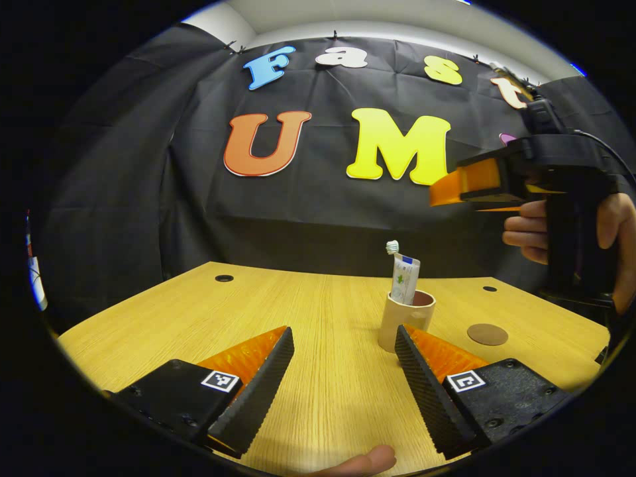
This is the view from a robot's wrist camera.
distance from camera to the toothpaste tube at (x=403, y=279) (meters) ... 0.251
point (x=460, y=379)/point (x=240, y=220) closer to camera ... point (x=460, y=379)
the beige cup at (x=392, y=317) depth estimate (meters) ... 0.252
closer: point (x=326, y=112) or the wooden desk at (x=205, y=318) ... wooden desk at (x=205, y=318)
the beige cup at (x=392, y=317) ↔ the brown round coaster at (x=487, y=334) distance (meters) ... 0.213
